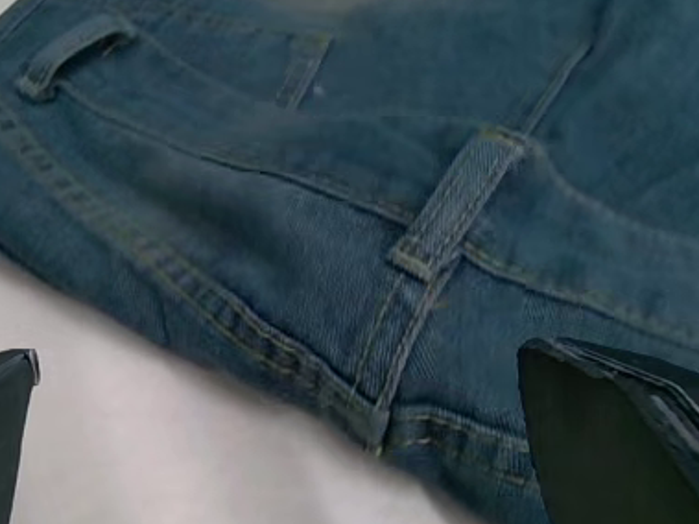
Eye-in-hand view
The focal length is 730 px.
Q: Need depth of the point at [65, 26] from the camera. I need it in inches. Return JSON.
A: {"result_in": 11}
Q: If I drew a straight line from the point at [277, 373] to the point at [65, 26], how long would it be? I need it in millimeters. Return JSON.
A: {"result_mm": 173}
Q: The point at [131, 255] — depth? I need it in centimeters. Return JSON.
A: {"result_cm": 21}
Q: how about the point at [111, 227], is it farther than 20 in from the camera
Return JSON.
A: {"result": false}
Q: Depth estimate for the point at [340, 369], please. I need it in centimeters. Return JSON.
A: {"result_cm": 18}
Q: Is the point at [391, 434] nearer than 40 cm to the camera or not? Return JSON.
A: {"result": true}
